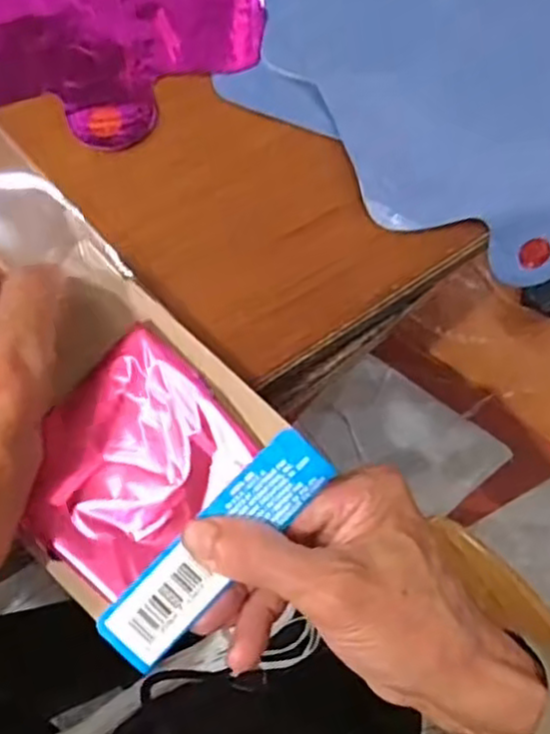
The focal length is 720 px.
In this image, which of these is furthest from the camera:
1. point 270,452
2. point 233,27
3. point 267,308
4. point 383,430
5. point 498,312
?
point 383,430

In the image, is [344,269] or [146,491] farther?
[344,269]

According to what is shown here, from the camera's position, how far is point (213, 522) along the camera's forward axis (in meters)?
0.28

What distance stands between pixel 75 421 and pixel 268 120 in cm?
18.0

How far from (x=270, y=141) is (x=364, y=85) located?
5.5 centimetres

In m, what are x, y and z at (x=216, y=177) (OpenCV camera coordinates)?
(-0.029, -0.090, 0.361)

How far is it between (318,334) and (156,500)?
0.356 ft

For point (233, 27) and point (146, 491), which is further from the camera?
point (233, 27)

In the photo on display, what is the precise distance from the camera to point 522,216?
0.36 metres

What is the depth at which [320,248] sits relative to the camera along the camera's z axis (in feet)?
1.15

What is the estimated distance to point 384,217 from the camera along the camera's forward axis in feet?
1.17

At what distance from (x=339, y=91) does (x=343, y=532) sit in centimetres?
22.0

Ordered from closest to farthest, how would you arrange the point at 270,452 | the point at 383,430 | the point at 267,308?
the point at 270,452 → the point at 267,308 → the point at 383,430

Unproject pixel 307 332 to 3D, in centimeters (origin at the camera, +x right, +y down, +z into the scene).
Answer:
(1.5, -1.5, 33.6)

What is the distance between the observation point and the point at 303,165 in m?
0.36

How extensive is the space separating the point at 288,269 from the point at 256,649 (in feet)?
0.57

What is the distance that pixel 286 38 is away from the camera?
387 millimetres

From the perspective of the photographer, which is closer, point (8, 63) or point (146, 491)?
point (146, 491)

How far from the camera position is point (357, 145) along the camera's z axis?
367 millimetres

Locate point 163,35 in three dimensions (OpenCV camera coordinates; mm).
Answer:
(-57, -164, 381)

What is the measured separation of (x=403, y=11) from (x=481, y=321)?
0.38 metres

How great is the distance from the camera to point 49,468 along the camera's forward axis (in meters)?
0.29

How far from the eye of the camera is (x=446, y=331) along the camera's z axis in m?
0.72
